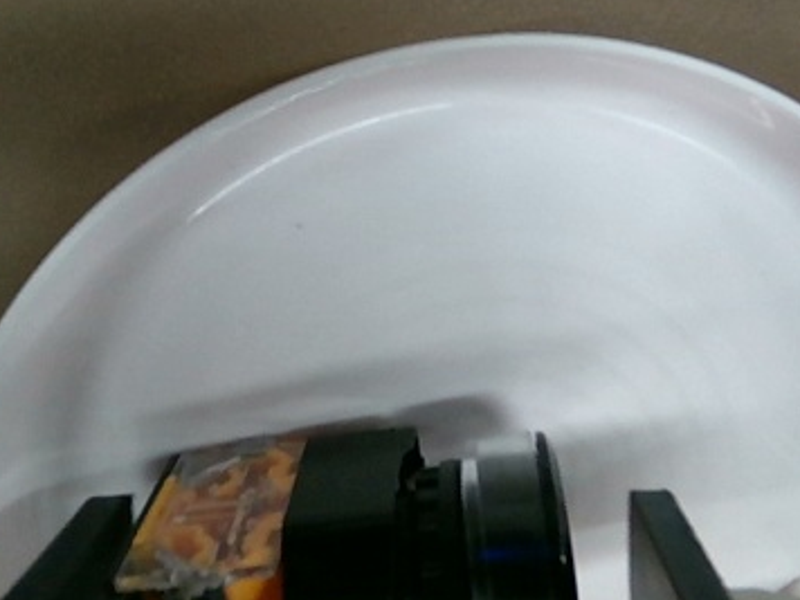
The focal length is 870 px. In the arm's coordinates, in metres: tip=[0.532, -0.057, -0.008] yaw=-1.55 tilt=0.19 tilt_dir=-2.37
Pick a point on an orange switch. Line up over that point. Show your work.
Orange switch: pixel (356, 562)
Spot straight below the gripper: (381, 511)
Gap right in the picture ~ -0.006 m
Gap up in the picture ~ 0.017 m (measured parallel to the ground, though from here the point appears below the landing spot)
Picture right, in the arm's axes = (cos(yaw), sin(yaw)) = (cos(-1.55), sin(-1.55)) = (0.021, -1.000)
Picture up, in the arm's axes = (-sin(yaw), cos(yaw)) = (1.000, 0.021)
Move = gap right * picture right + gap up * picture up = -0.006 * (0.021, -1.000) + 0.017 * (1.000, 0.021) = (0.017, 0.006) m
New position = tip + move = (0.532, -0.057) + (0.017, 0.006) = (0.549, -0.051) m
Distance to move = sqrt(0.017**2 + 0.006**2) = 0.018 m
Already lined up (within 0.02 m)? 0.018 < 0.02, so yes
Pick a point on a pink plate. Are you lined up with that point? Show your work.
Pink plate: pixel (502, 237)
Spot straight below the gripper: (381, 511)
Gap right in the picture ~ 0.022 m
Gap up in the picture ~ 0.055 m
Picture right, in the arm's axes = (cos(yaw), sin(yaw)) = (cos(-1.55), sin(-1.55)) = (0.021, -1.000)
Picture up, in the arm's axes = (-sin(yaw), cos(yaw)) = (1.000, 0.021)
Move = gap right * picture right + gap up * picture up = 0.022 * (0.021, -1.000) + 0.055 * (1.000, 0.021) = (0.055, -0.021) m
New position = tip + move = (0.532, -0.057) + (0.055, -0.021) = (0.587, -0.078) m
Distance to move = sqrt(0.055**2 + (-0.021)**2) = 0.059 m
Lined up (within 0.02 m)? 0.059 >= 0.02, so no
